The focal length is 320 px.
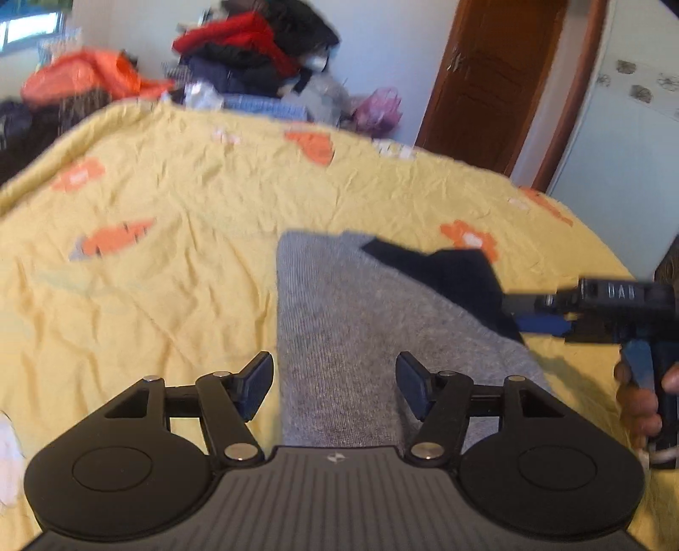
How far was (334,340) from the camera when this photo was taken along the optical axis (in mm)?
192

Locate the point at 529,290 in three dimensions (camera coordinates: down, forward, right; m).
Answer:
(0.010, 0.350, 0.247)

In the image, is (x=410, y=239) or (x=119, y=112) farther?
(x=119, y=112)

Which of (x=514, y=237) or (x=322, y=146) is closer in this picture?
(x=514, y=237)

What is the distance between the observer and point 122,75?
556 mm

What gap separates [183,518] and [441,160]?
2.484 ft

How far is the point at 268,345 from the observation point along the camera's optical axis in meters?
0.220

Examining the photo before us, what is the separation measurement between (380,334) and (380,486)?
150 millimetres

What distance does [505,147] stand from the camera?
2.169m

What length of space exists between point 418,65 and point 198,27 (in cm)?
149.6

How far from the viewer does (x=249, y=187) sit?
1.247ft

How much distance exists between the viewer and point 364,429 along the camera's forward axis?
0.473 ft

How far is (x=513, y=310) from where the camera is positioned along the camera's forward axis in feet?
0.738

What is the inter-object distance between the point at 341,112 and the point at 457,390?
1.979 meters

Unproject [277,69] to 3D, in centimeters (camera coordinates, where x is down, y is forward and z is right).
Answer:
(-111.4, 137.9, -30.4)

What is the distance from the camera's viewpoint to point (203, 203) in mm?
329

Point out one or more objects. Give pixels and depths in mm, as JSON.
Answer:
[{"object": "wooden door", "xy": [487, 85], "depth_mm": 1840}, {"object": "yellow bedspread", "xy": [149, 297], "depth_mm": 217}, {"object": "grey garment", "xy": [340, 339], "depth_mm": 192}]

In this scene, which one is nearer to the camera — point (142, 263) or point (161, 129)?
point (142, 263)
